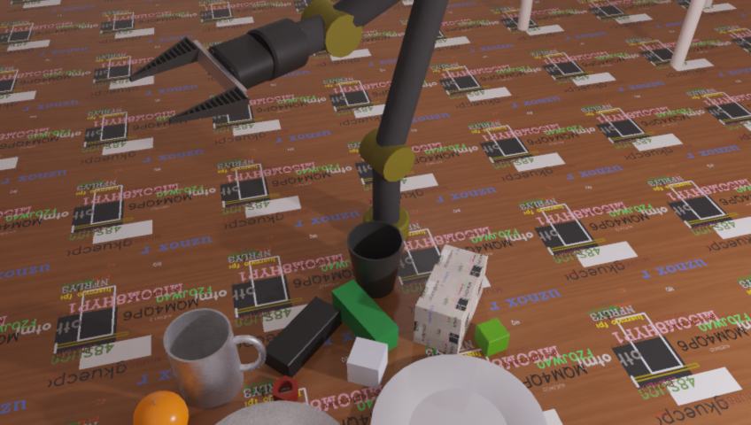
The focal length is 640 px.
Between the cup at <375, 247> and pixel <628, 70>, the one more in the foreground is the cup at <375, 247>.
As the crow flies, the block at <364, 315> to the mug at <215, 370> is 21.6 centimeters.
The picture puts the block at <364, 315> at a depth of 88.9 centimeters.
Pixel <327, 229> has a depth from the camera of 108.1 centimeters.
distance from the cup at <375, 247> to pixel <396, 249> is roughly 3.8 centimeters
